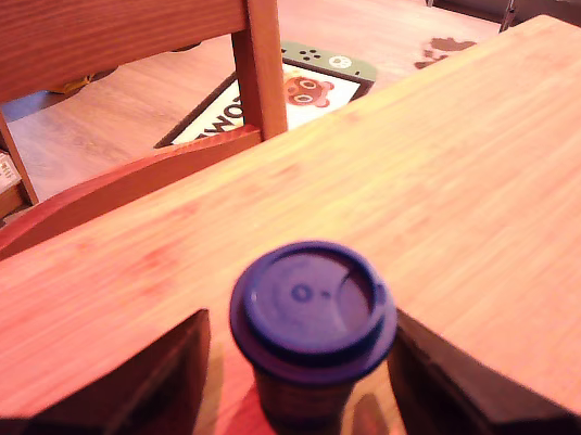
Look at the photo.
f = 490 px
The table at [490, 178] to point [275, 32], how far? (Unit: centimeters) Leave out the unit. 23.9
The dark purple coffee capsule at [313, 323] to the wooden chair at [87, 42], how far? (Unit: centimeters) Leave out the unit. 27.3
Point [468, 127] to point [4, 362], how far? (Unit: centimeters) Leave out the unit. 20.1
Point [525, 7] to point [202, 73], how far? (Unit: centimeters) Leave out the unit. 130.0
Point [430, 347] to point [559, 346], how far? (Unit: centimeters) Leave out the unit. 6.9
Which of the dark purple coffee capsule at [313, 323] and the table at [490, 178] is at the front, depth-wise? dark purple coffee capsule
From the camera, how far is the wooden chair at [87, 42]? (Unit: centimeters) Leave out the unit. 29.9
